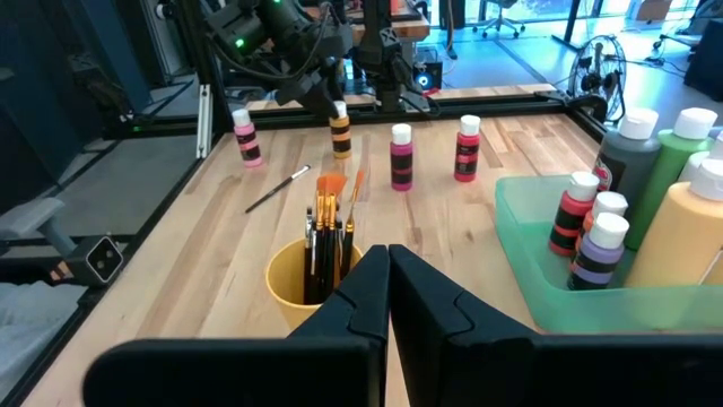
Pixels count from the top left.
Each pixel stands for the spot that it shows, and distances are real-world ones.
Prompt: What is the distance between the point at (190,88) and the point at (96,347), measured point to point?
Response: That's roughly 144.8 inches.

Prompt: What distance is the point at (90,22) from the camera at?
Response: Approximately 110.6 inches.

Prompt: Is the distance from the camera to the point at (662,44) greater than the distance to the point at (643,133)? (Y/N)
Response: Y.

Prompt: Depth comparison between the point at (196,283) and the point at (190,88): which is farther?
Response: The point at (190,88) lies farther out.

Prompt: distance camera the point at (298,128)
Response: The point at (298,128) sits about 31.0 inches away.

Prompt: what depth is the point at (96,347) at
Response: It's 14.5 inches away.

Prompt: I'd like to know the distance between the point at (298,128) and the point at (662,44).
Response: Straight line: 174.7 inches.

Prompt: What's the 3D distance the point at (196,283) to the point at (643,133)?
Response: ~20.0 inches

